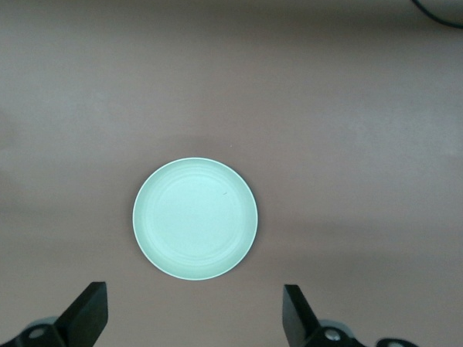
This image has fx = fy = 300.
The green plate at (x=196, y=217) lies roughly three hundred ninety-seven millimetres from the fingertips.
